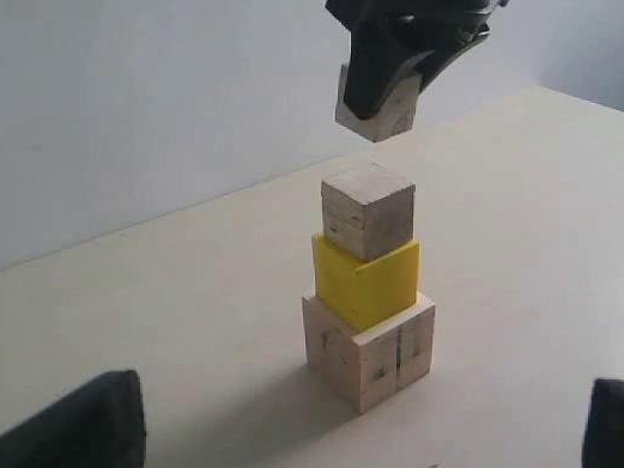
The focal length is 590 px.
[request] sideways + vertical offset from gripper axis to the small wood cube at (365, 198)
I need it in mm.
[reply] left 1, then down 30
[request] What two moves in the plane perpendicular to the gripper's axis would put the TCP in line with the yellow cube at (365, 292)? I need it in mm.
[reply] left 1, then down 102
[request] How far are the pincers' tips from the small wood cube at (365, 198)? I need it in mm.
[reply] 296
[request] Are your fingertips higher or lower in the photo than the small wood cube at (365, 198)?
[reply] lower
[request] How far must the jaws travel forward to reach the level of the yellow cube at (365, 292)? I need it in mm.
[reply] 297
